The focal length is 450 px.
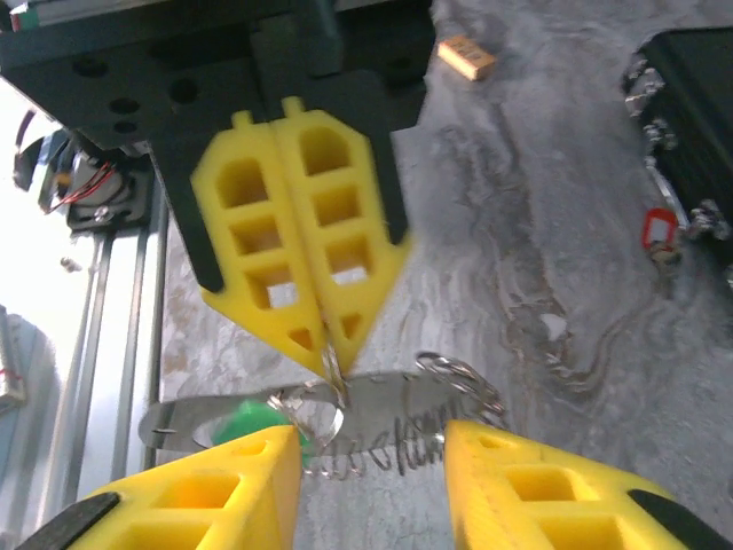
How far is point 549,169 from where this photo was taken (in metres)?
0.413

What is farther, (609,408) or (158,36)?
(609,408)

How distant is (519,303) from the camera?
344 millimetres

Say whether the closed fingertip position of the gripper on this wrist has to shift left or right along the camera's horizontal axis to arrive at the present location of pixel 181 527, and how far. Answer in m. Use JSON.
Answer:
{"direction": "left", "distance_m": 0.026}

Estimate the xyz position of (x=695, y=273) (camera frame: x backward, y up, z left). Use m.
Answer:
(-0.353, 0.002, -0.261)

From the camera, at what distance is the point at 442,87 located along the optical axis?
47.8 cm

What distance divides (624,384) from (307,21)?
0.315 meters

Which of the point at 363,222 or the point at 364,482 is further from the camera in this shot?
the point at 364,482

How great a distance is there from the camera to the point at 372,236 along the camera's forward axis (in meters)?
0.105

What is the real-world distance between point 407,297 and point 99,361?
0.773ft

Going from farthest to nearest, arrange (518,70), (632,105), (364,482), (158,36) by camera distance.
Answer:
(518,70)
(632,105)
(364,482)
(158,36)

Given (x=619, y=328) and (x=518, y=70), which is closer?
(x=619, y=328)

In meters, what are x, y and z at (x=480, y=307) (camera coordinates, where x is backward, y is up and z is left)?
(-0.343, -0.025, -0.086)

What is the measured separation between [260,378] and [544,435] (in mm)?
197

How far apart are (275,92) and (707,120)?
0.391 m

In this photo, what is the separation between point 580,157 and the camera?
1.378ft

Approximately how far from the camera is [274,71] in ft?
0.318

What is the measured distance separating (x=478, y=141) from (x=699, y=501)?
1.078ft

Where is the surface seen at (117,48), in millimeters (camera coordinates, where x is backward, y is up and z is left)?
(-93, 48, 53)

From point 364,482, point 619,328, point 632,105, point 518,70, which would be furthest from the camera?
point 518,70

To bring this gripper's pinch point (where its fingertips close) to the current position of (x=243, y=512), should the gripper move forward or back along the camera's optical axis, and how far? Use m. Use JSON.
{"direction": "back", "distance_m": 0.033}

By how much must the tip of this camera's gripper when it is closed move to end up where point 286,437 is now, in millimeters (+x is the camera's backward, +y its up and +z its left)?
(9, 5, 16)

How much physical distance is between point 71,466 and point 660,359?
0.411 metres

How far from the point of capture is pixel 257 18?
95 mm

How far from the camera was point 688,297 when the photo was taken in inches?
13.47

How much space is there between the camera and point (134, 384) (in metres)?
0.319

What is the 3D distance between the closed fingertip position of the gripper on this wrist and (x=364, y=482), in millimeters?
212
